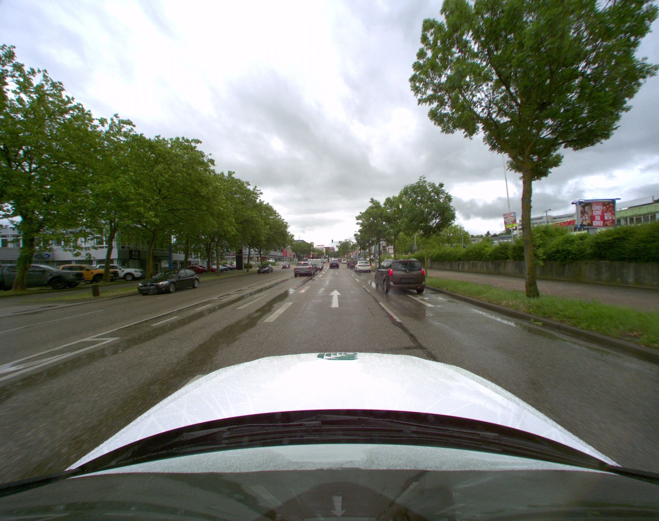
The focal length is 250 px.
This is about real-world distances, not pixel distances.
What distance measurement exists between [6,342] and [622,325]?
41.1 ft

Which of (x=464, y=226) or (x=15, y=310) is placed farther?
(x=464, y=226)

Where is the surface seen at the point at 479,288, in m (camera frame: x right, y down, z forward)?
(5.54, 1.12, 9.37)

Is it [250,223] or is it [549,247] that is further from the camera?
[250,223]

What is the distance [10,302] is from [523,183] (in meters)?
23.3

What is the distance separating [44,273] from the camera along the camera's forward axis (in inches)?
691

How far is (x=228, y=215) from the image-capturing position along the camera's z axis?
2055 centimetres

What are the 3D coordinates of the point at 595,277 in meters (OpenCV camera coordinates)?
(11.64, 0.79, 10.98)

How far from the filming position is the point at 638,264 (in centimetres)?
942

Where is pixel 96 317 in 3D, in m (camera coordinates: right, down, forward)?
(-7.54, 1.84, 7.84)

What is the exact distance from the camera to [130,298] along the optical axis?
13.0 m

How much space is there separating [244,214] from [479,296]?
25.7 metres

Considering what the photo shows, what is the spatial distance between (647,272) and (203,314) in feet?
51.6

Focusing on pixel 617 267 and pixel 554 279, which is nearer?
pixel 617 267

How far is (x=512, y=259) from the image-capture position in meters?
16.3

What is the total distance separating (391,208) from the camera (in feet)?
83.7

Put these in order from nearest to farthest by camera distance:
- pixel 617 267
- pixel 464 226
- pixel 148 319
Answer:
pixel 148 319 < pixel 617 267 < pixel 464 226

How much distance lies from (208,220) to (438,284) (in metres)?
20.0

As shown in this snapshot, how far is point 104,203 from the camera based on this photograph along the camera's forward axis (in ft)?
43.4

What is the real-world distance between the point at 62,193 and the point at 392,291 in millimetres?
18076

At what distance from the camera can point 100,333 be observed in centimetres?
562

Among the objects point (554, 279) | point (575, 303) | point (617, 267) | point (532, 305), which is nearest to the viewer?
point (575, 303)

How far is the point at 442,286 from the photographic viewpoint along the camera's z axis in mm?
12016
